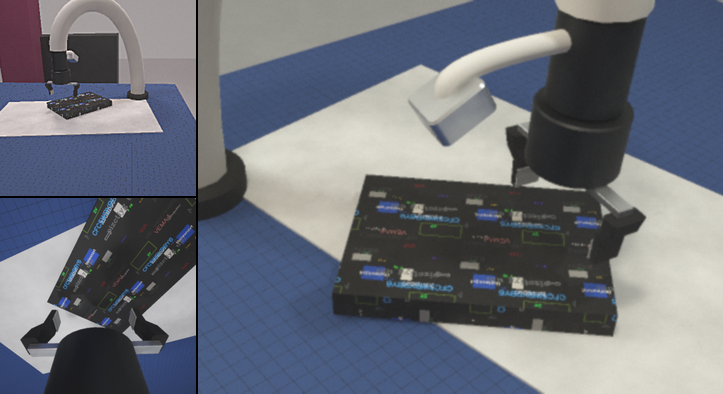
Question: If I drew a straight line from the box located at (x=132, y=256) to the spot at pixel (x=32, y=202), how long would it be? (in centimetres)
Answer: 13.5 cm

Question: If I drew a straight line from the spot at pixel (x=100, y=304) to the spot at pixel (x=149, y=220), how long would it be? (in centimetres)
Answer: 12.3 cm

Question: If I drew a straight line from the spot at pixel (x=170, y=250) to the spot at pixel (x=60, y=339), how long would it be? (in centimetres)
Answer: 25.9 cm

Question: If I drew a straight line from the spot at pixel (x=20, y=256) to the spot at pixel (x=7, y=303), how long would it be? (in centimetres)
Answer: 9.2 cm

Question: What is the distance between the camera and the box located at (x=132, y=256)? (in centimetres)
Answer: 13.9 cm

